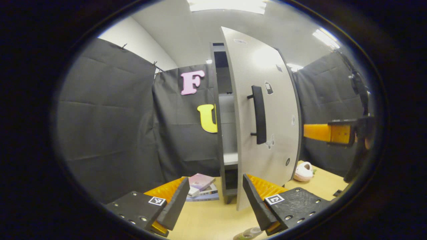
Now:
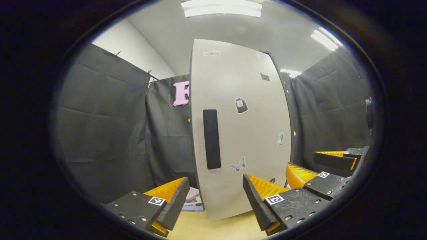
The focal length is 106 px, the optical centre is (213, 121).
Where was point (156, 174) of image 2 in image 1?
[165, 165]
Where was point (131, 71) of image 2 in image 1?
[138, 62]
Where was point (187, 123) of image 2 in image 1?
[196, 111]
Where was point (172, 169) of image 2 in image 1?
[182, 158]
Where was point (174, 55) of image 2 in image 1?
[177, 47]
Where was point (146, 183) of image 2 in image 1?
[155, 174]
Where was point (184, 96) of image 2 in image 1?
[192, 86]
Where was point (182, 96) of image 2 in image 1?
[190, 86]
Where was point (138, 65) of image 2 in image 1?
[144, 57]
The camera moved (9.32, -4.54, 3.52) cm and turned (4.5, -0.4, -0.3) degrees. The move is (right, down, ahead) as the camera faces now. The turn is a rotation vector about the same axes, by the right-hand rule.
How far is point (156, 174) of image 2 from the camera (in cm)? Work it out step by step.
Match in image 1: (165, 165)
Lens distortion: too large to triangulate
Estimated depth ≈ 83.7 cm
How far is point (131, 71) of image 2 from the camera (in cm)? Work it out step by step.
Match in image 1: (138, 62)
Lens distortion: too large to triangulate
Estimated depth ≈ 79.5 cm
